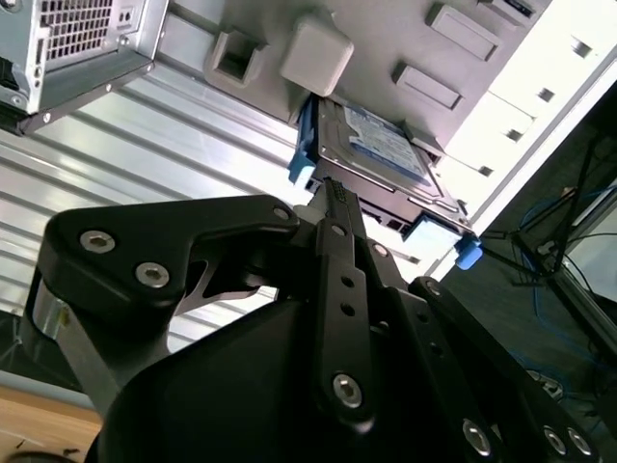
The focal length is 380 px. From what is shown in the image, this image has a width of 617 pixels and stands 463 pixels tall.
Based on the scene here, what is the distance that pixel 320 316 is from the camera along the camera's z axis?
0.259 feet

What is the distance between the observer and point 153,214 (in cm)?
8.9

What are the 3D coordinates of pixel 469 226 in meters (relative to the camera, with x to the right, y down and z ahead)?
(0.093, -0.002, 0.220)

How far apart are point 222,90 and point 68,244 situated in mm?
285

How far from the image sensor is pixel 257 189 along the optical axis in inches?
14.84

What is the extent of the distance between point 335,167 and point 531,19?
8.57 inches

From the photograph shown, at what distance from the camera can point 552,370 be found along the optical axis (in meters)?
1.76

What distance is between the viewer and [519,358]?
1712mm

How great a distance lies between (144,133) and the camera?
1.139 ft

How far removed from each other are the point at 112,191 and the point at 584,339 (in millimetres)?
1955

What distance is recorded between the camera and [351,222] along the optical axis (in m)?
0.14

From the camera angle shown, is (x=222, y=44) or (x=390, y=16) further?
(x=390, y=16)

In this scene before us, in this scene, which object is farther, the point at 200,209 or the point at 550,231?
the point at 550,231

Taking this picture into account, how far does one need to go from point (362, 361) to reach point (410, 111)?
0.956 ft

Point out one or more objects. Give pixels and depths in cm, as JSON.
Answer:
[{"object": "disk", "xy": [386, 145], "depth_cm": 26.3}]

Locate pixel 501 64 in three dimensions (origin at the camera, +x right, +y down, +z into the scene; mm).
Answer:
(156, -133, 304)

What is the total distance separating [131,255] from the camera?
0.07 metres

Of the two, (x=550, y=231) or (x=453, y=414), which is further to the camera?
(x=550, y=231)
